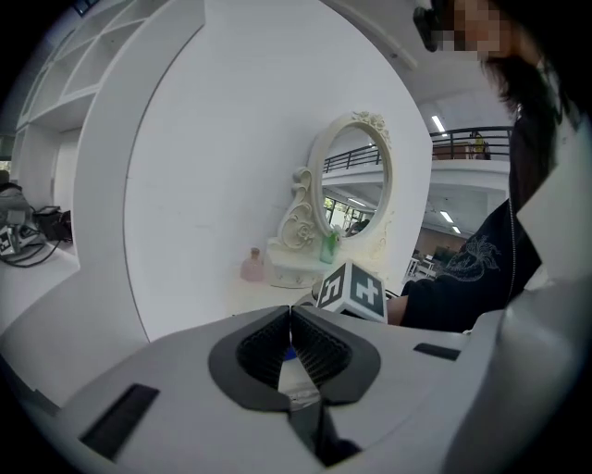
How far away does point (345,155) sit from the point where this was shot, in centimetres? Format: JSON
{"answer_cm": 57.1}
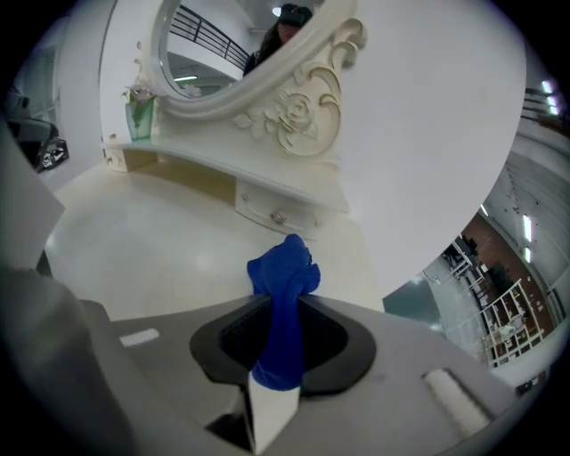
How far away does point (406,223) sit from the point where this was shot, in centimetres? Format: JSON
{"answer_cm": 29.7}
